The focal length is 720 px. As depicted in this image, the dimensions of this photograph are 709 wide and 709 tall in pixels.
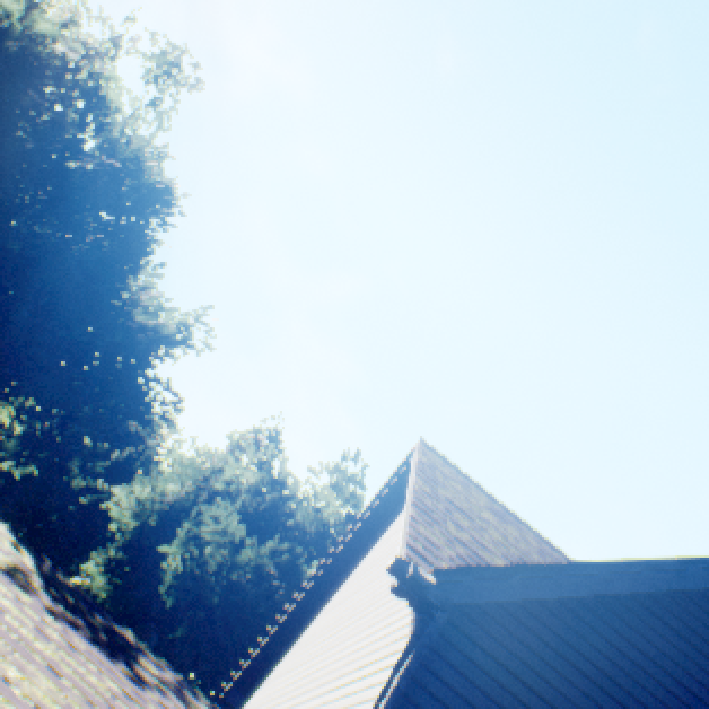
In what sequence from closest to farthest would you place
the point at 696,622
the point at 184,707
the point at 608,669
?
the point at 608,669 → the point at 696,622 → the point at 184,707

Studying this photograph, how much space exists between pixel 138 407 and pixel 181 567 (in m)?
8.70

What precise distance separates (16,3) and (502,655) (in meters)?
32.4

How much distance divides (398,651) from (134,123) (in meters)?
31.5

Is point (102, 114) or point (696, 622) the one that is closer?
point (696, 622)

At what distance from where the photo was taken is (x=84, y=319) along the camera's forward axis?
3746 centimetres

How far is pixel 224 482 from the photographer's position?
152 feet

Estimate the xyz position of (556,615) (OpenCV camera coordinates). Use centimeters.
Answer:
(228, 280, 841)

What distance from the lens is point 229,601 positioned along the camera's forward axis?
3746 centimetres

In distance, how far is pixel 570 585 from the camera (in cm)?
815

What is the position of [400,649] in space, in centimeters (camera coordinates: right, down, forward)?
(52, 288, 787)

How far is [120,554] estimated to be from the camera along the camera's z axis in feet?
137

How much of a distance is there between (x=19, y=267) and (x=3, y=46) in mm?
9911

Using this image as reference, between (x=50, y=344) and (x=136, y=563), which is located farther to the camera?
(x=136, y=563)

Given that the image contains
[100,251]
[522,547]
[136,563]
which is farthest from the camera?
[136,563]

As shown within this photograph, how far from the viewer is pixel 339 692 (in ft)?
29.8

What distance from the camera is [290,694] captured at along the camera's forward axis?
12.0m

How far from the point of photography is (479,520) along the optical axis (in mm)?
11989

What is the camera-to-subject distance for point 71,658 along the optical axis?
29.5 ft

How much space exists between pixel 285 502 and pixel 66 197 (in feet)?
80.9

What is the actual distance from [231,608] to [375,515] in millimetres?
25730

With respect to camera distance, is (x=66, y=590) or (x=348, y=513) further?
(x=348, y=513)

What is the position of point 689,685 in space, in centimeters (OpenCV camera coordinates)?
(381, 362, 852)
